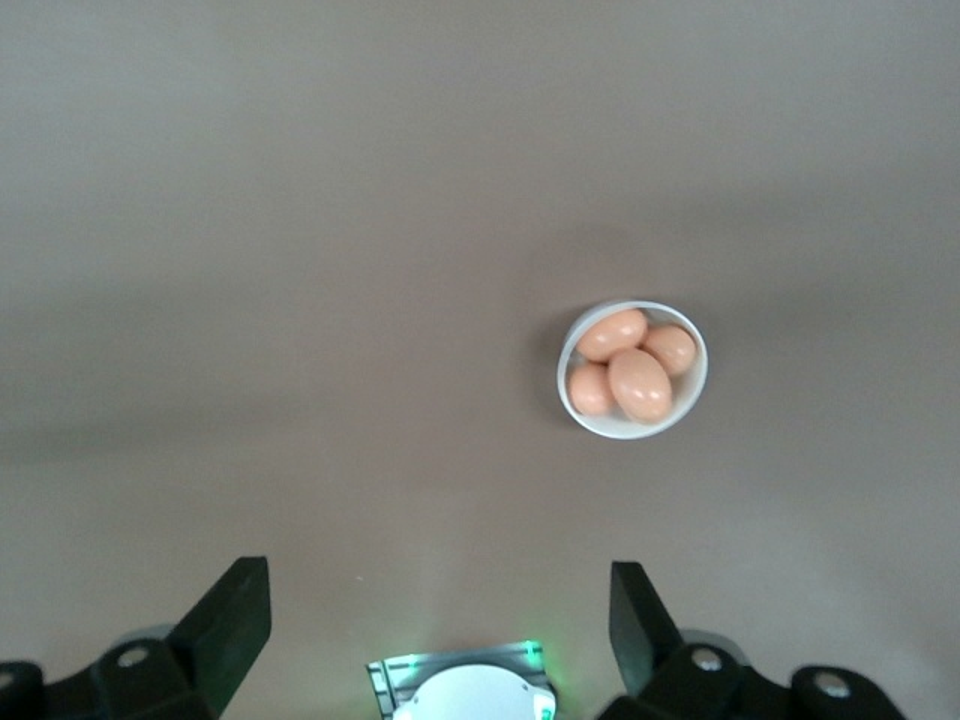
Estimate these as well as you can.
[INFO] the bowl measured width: 0.119 m.
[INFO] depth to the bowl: 0.486 m.
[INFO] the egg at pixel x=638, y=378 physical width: 0.042 m.
